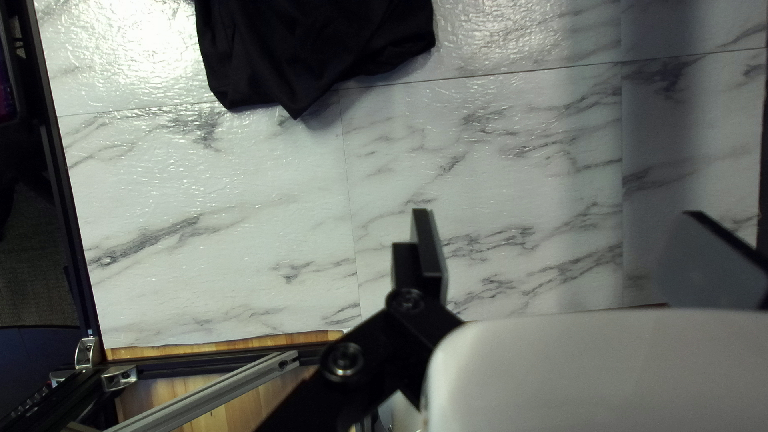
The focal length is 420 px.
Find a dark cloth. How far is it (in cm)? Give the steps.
Location: (284, 47)
Edge pixels: (203, 59), (407, 59)
Apparent size = 407 - 203 = 204 px
Real size ≈ 21.5 cm
Distance = focal length × real size / apparent size = 420 × 21.5 / 204 = 44.3 cm
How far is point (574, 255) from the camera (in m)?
0.485
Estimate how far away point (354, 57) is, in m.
0.435
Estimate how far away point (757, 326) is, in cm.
7.7
